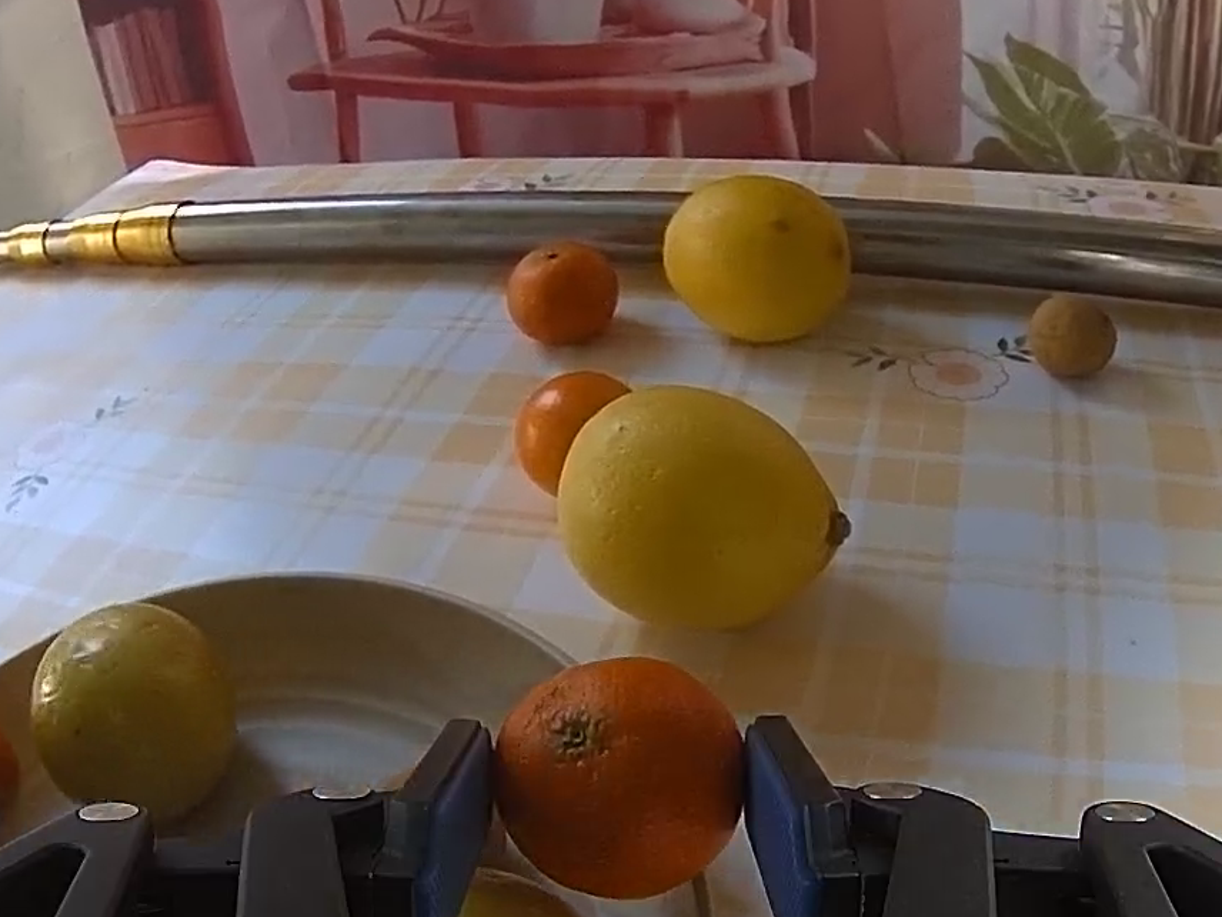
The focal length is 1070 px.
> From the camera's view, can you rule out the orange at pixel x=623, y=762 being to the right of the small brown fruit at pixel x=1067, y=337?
yes
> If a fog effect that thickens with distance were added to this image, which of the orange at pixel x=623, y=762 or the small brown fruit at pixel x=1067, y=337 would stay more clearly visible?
the orange
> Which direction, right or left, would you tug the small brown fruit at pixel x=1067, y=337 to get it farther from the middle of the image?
right
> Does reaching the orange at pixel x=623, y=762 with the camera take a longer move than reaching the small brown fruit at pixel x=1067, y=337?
no
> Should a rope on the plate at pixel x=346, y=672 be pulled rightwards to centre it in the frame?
yes
